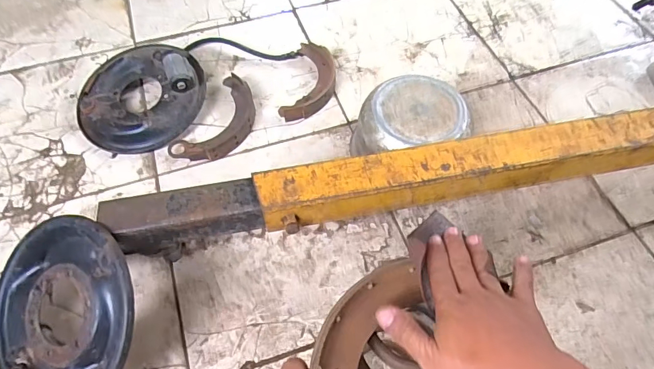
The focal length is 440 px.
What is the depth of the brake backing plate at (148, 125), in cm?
91.1
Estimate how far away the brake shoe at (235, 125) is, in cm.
90.8
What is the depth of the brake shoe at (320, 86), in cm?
96.2
